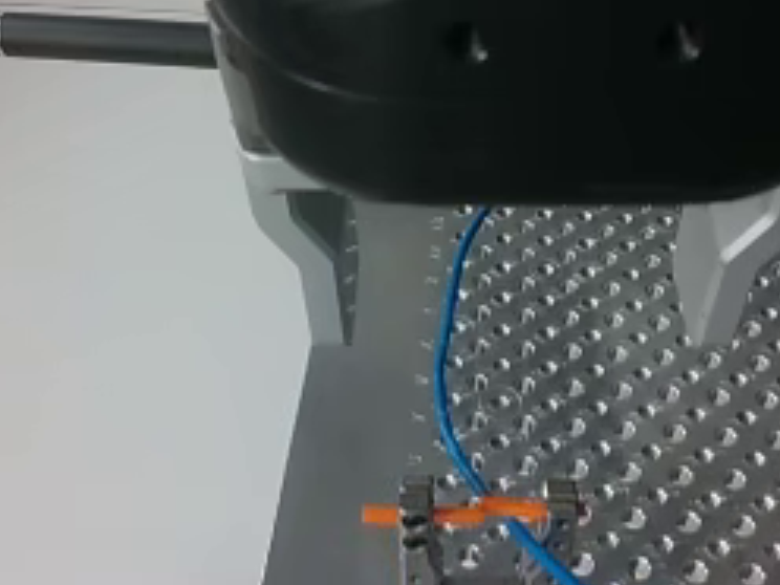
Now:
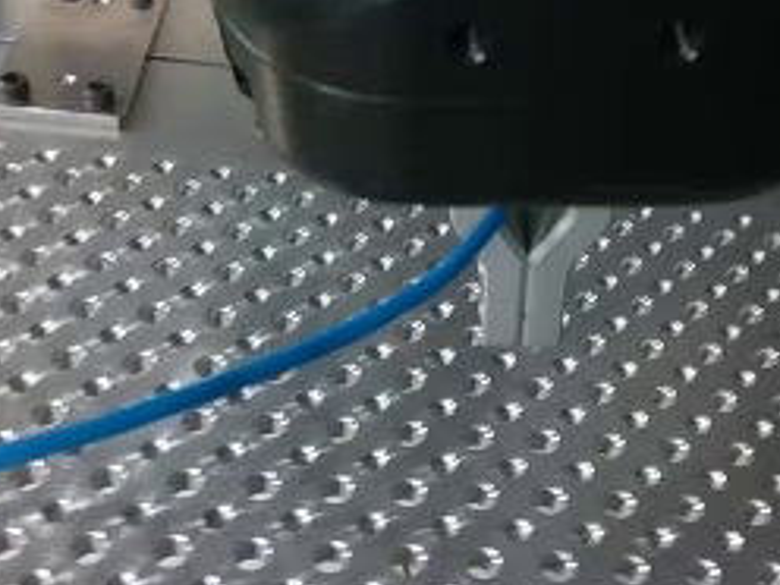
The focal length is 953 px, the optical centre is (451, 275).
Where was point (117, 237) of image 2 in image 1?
[612, 241]
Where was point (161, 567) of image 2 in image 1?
[719, 446]
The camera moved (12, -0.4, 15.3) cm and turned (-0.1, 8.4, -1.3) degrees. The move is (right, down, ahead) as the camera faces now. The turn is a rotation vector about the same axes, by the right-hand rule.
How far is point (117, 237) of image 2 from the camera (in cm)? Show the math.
Match in image 1: (612, 241)
Lens distortion: small
Without the rotation = (612, 241) rotated by (0.1, -8.4, 1.3) degrees = (472, 242)
Parallax in x = 472 - 117 = 355 px
Pixels from centre = 472 - 451 = 21 px
Depth = (focal length × move right - pixels from centre × move ahead) / parallax = (953 × 12 - 21 × 15.3) / 355 = (11436 - 321.3) / 355 = 11114.7 / 355 = 31.3 cm
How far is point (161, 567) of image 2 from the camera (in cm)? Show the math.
Match in image 1: (719, 446)
Lens distortion: small
Without the rotation = (719, 446) rotated by (0.1, -8.4, 1.3) degrees = (569, 444)
Parallax in x = 569 - 161 = 408 px
Pixels from centre = 569 - 451 = 118 px
Depth = (focal length × move right - pixels from centre × move ahead) / parallax = (953 × 12 - 118 × 15.3) / 408 = (11436 - 1805.4) / 408 = 9630.6 / 408 = 23.6 cm
